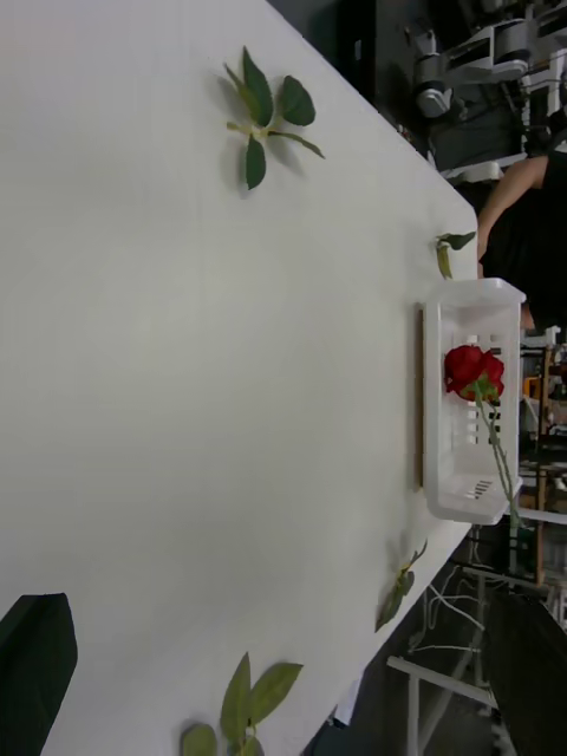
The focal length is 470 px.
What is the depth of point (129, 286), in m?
0.293
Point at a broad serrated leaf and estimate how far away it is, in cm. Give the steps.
Pixel: (277, 683)
Edge pixels: (251, 714), (291, 664)
Apparent size = √((291 - 251)² + (714 - 664)²) = 64 px
Real size ≈ 5.7 cm
Distance from the camera = focal length × real size / apparent size = 470 × 5.7 / 64 = 41.9 cm
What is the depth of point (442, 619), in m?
3.283
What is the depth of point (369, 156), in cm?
57.8
